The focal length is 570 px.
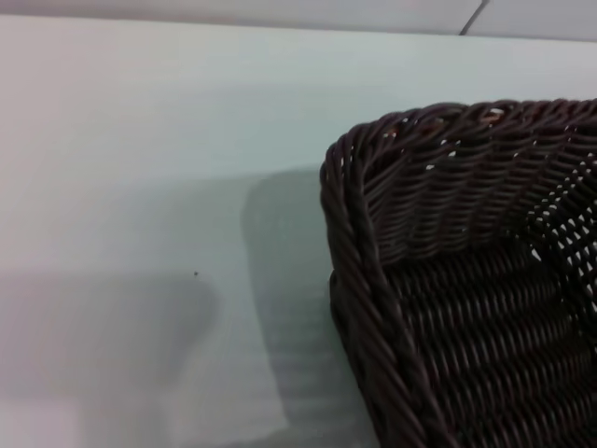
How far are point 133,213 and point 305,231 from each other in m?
0.091

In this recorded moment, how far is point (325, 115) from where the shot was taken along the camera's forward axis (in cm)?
35.9

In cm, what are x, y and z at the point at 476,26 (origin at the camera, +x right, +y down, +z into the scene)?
(14.6, -15.9, 45.5)

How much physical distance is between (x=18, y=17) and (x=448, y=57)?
0.292m

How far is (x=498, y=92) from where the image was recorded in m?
0.424

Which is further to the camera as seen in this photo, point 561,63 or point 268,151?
point 561,63

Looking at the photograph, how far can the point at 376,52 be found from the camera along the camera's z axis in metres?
0.406

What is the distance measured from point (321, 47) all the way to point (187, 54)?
0.094 meters

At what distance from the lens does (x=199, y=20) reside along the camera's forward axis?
381mm

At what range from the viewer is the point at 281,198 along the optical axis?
12.47 inches

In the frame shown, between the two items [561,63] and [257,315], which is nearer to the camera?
[257,315]

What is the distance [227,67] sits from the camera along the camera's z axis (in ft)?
1.178

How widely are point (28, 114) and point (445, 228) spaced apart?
0.764ft

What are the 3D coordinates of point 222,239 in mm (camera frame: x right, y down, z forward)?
(-36, 7, 294)

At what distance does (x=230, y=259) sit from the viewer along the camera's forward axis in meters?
0.291

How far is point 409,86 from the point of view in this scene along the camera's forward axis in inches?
15.63

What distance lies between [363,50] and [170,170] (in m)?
0.177

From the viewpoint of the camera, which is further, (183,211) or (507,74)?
(507,74)

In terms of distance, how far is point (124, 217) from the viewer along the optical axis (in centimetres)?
28.6

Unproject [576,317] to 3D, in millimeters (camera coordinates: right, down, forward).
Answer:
(166, 53, 336)

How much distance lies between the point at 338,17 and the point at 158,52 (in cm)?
13.7
